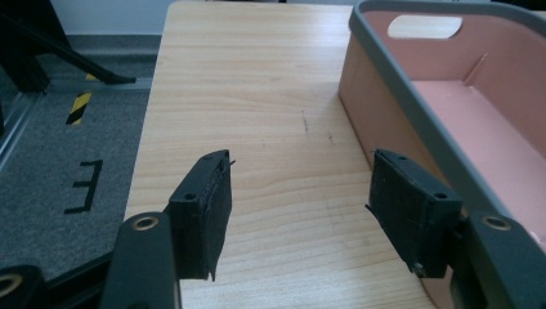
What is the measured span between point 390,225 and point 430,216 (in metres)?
0.02

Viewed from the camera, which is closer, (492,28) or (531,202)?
(531,202)

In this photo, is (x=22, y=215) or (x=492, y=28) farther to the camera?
(x=22, y=215)

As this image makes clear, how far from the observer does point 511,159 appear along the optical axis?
261 mm

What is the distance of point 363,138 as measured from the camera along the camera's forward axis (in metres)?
0.25

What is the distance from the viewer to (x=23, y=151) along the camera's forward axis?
89.7 cm

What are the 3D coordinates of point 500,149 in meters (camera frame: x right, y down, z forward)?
(0.219, -0.005, 0.268)

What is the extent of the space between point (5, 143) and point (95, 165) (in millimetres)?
321

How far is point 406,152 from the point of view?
18.4 centimetres

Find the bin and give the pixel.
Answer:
(444, 121)

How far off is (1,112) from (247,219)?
48.50 inches

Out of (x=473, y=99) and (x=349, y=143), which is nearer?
(x=349, y=143)

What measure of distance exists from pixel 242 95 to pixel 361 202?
15.9cm

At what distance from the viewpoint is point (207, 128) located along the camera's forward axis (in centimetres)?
25.8

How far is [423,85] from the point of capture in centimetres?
32.7

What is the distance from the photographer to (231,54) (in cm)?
33.9

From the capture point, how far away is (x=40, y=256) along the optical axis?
2.285ft

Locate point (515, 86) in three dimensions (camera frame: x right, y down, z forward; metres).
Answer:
(0.249, -0.070, 0.285)
